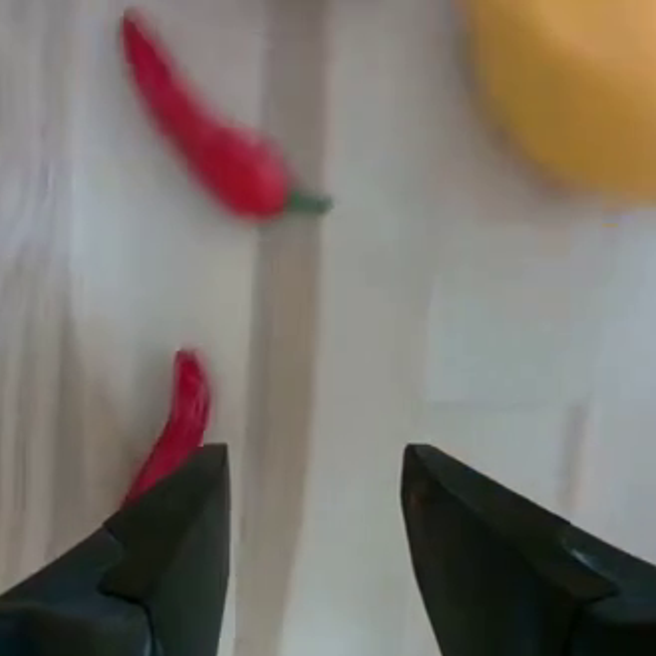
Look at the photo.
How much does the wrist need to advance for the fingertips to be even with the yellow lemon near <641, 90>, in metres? 0.024 m
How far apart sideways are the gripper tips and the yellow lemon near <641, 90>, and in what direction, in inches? right by 2.2 in
